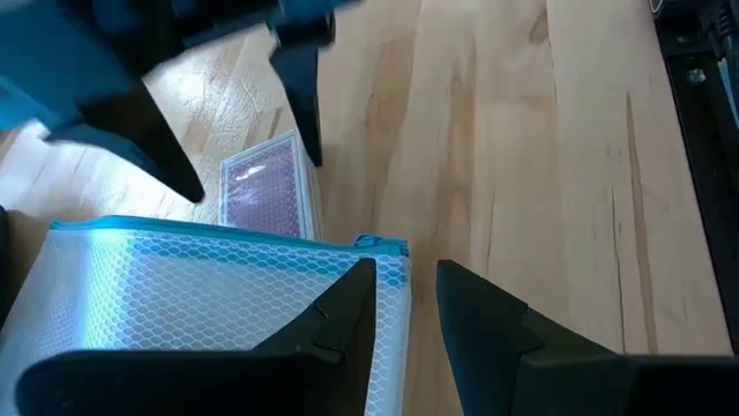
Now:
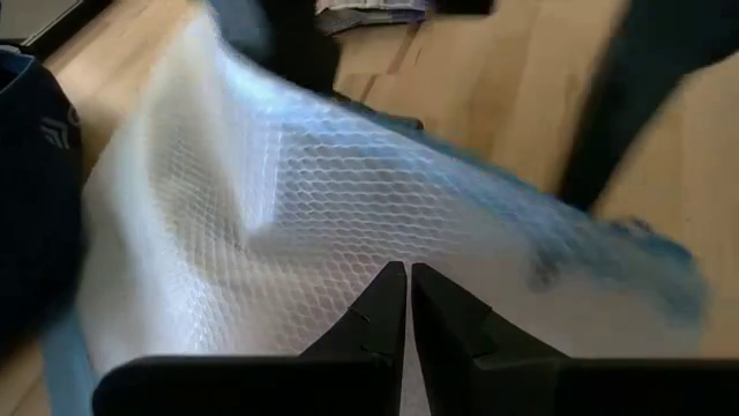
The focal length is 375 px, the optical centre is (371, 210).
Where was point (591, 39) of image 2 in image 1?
[470, 30]
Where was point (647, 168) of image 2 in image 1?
[525, 160]
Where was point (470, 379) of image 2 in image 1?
on the gripper
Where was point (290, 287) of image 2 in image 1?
hidden
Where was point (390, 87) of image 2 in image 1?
[293, 118]
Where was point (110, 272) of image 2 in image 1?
hidden
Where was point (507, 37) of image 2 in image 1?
[394, 43]
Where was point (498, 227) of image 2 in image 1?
hidden
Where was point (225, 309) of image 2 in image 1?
hidden
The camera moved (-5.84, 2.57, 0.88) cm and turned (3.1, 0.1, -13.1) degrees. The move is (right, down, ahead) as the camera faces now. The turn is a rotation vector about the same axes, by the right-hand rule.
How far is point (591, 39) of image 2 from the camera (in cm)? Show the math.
In image 1: (470, 30)
Lens distortion: small
Without the rotation = (470, 30) rotated by (-3.1, -0.1, 13.1) degrees = (502, 80)
Shift in x = 502 - 591 = -89 px
Pixels from centre = 502 - 371 = 131 px
Depth = (focal length × move right - pixels from centre × move ahead) / shift = (375 × (-5.84) - 131 × 0.88) / (-89) = (-2190 - 115.28) / (-89) = -2305.28 / (-89) = 25.9 cm
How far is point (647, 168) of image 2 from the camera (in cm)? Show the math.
In image 1: (525, 160)
Lens distortion: small
Without the rotation = (525, 160) rotated by (-3.1, -0.1, 13.1) degrees = (529, 216)
Shift in x = 529 - 647 = -118 px
Pixels from centre = 529 - 371 = 158 px
Depth = (focal length × move right - pixels from centre × move ahead) / shift = (375 × (-5.84) - 158 × 0.88) / (-118) = (-2190 - 139.04) / (-118) = -2329.04 / (-118) = 19.7 cm
